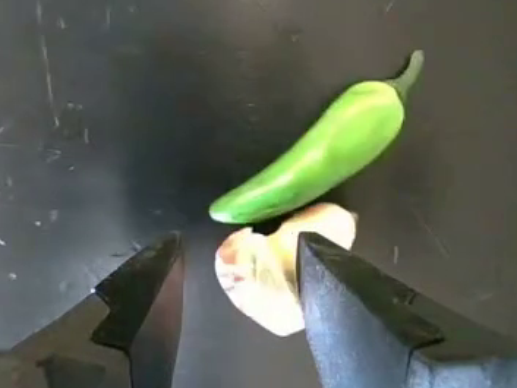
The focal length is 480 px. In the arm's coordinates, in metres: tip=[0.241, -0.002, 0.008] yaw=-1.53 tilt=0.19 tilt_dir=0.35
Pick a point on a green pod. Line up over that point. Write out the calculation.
Green pod: pixel (353, 132)
Spot straight below the gripper: (245, 251)
Error right in the picture ≈ 0.023 m
Error up in the picture ≈ 0.029 m
Picture right, in the arm's axes = (cos(yaw), sin(yaw)) = (cos(-1.53), sin(-1.53)) = (0.041, -0.999)
Picture up, in the arm's axes = (-sin(yaw), cos(yaw)) = (0.999, 0.041)
Move = error right · picture right + error up · picture up = 0.023 · (0.041, -0.999) + 0.029 · (0.999, 0.041) = (0.030, -0.022) m
Target = tip + move = (0.241, -0.002) + (0.030, -0.022) = (0.271, -0.024) m
Length of the move = √(0.030² + (-0.022)²) = 0.037 m
Lined up before moving (within 0.02 m)? 0.037 ≥ 0.02, so no
